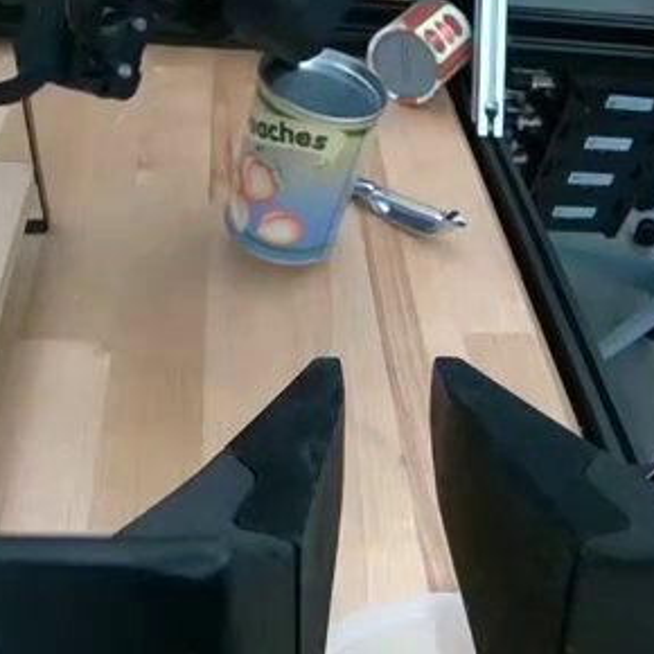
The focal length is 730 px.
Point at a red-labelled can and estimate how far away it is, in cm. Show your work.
Position in the image: (422, 43)
Edge pixels: (397, 19), (447, 80)
Apparent span = √((447 − 397)² + (80 − 19)²) = 79 px
Physical span ≈ 5.8 cm
Depth = focal length × physical span / apparent span = 730 × 5.8 / 79 = 53.6 cm
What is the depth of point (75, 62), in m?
0.284
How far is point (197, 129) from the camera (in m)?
0.517
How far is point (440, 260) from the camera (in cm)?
44.9
